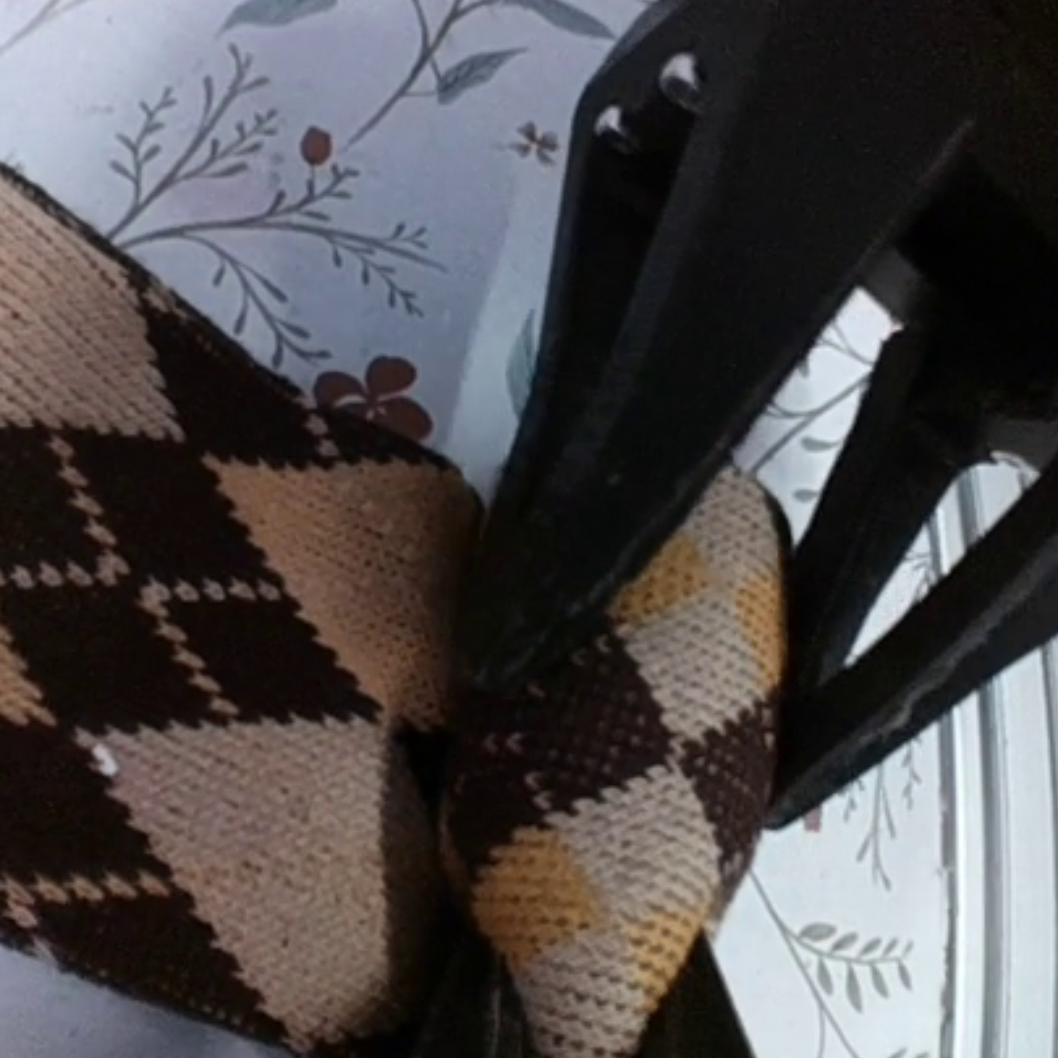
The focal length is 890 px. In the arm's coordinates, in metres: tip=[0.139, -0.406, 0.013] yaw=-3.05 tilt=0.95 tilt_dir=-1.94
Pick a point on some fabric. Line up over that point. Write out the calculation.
Fabric: at (40, 501)
Going straight down, the gripper lands at: (584, 947)
Error right in the picture ≈ -0.064 m
Error up in the picture ≈ 0.044 m
Picture right, in the arm's axes = (cos(yaw), sin(yaw)) = (cos(-3.05), sin(-3.05)) = (-0.996, -0.091)
Picture up, in the arm's axes = (-sin(yaw), cos(yaw)) = (0.091, -0.996)
Move = error right · picture right + error up · picture up = -0.064 · (-0.996, -0.091) + 0.044 · (0.091, -0.996) = (0.068, -0.038) m
Target = tip + move = (0.139, -0.406) + (0.068, -0.038) = (0.207, -0.444) m
Length of the move = √(0.068² + (-0.038)²) = 0.078 m
Already lined up (within 0.02 m)? 0.078 ≥ 0.02, so no
